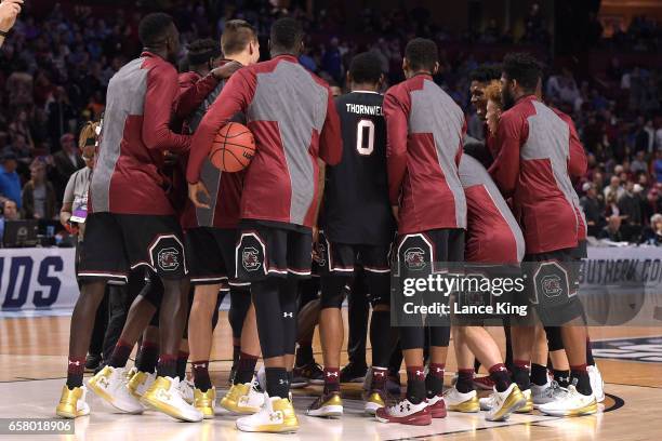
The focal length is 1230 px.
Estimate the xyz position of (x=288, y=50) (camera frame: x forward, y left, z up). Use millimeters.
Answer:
(6988, 243, 968)

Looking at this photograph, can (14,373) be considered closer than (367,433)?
No

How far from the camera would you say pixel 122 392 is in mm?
7359

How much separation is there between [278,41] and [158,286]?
1.69m

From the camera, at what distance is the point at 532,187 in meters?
7.62

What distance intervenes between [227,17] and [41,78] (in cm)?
545

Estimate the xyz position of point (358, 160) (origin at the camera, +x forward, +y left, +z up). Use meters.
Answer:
(7.34, -0.16, 0.36)

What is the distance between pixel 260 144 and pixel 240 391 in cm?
154

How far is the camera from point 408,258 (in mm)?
7121

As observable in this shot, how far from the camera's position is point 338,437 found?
6.55m

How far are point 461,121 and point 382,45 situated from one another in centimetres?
2037

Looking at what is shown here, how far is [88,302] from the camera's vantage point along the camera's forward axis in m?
7.02

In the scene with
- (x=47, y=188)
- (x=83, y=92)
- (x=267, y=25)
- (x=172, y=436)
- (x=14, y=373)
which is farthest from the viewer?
(x=267, y=25)

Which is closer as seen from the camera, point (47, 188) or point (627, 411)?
point (627, 411)

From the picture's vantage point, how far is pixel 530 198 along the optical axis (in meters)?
7.62

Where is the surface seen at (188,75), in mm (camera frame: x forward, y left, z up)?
(7641, 883, 903)

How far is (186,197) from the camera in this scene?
735 centimetres

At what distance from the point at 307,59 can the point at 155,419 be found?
17601mm

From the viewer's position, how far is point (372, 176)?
734cm

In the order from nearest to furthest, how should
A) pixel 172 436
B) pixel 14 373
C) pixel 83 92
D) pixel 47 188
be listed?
pixel 172 436 → pixel 14 373 → pixel 47 188 → pixel 83 92

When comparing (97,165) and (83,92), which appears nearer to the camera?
(97,165)

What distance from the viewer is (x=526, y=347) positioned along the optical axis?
25.1ft

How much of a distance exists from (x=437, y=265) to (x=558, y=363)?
4.33 feet
